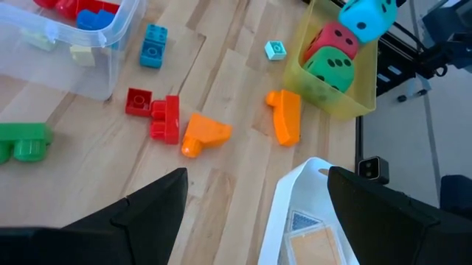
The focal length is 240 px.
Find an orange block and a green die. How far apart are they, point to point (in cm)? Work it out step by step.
Orange block: at (284, 99), depth ≈ 42.1 cm
Green die: at (330, 65), depth ≈ 42.7 cm
Difference across the image ≈ 10.4 cm
Depth difference = 42.7 − 42.1 = 0.6 cm
Distance = √(difference across the image² + depth difference²) = √(10.4² + 0.6²) = 10.4 cm
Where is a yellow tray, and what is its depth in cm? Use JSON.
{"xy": [349, 105], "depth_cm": 44.0}
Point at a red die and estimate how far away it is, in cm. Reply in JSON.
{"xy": [335, 36], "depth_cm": 46.5}
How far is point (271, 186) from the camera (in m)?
0.383
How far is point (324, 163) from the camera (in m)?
0.340
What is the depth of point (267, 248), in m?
0.322
